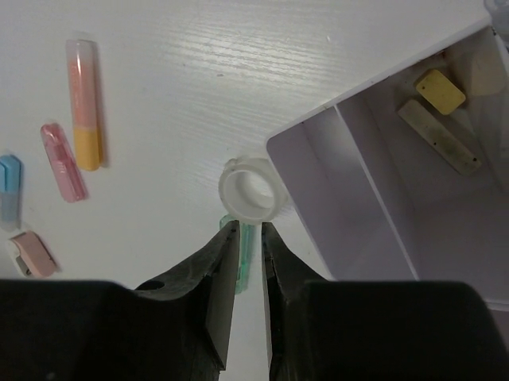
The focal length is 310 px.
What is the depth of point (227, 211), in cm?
27.3
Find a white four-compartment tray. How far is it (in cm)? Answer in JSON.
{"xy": [387, 212], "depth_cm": 13.0}
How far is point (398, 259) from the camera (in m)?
0.17
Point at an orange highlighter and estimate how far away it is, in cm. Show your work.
Location: (80, 59)
Endpoints: (79, 40), (89, 170)
Apparent size = √((89 − 79)² + (170 − 40)²) = 130 px
Physical size ≈ 11.5 cm
Distance = focal length × physical size / apparent size = 310 × 11.5 / 130 = 27.4 cm
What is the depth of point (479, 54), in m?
0.13
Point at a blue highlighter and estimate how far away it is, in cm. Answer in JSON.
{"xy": [9, 164], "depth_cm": 35.6}
